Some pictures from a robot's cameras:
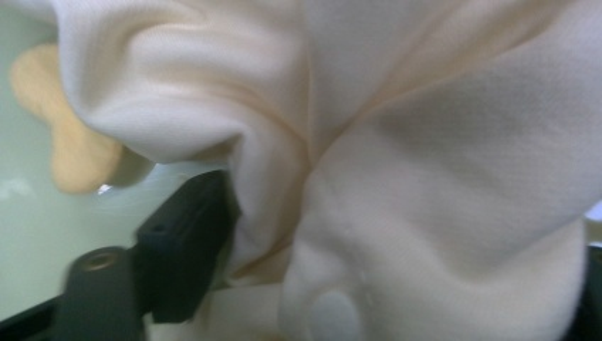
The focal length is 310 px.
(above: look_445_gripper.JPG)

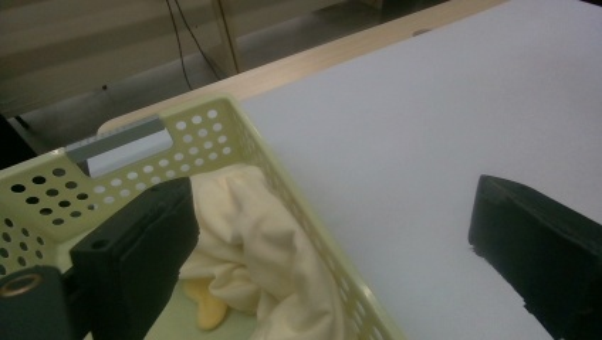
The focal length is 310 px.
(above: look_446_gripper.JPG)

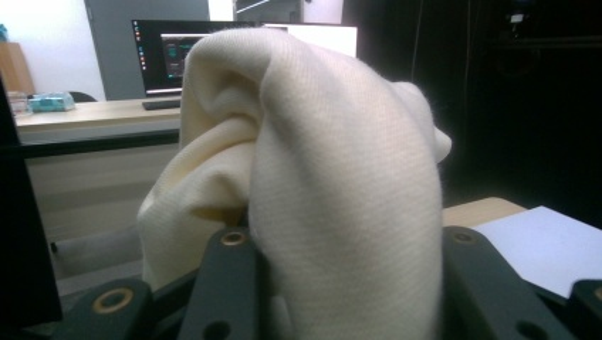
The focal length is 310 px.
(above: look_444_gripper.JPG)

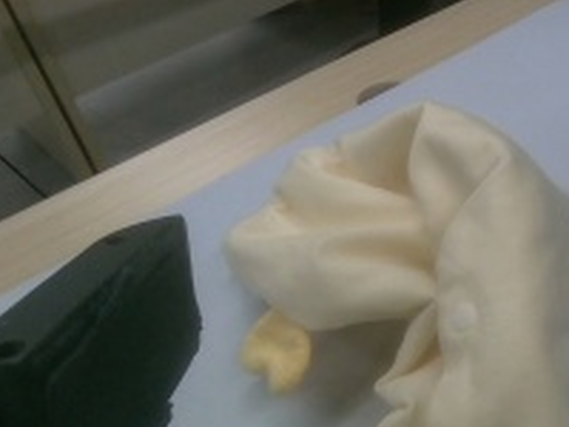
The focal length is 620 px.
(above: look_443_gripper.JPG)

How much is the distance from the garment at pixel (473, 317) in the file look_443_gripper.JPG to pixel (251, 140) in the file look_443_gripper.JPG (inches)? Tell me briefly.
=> Around 12.3 inches.
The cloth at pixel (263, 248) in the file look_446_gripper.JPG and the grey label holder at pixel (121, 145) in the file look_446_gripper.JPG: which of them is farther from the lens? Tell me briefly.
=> the grey label holder
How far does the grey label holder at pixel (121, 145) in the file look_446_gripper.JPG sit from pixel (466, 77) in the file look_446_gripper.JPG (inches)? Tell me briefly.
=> Roughly 16.5 inches.
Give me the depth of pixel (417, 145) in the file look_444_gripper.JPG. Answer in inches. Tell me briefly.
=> Pixel (417, 145) in the file look_444_gripper.JPG sits about 2.7 inches away.
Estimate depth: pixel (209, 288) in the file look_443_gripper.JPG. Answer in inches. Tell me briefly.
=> Roughly 13.2 inches.
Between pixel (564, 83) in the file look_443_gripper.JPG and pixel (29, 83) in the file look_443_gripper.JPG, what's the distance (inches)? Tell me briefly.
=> I get 50.0 inches.
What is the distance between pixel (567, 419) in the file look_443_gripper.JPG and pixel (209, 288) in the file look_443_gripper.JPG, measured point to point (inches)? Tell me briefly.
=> Best guess: 8.3 inches.
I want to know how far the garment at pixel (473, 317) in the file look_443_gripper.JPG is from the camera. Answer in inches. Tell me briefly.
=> Roughly 7.0 inches from the viewpoint.
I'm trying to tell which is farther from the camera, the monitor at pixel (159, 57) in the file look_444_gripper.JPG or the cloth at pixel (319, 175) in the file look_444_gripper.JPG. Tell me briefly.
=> My answer is the monitor.
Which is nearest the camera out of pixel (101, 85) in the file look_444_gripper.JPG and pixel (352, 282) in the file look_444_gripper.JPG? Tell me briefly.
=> That's pixel (352, 282) in the file look_444_gripper.JPG.
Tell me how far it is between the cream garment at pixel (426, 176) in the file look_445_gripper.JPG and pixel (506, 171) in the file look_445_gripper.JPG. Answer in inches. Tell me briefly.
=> It comes to 0.6 inches.
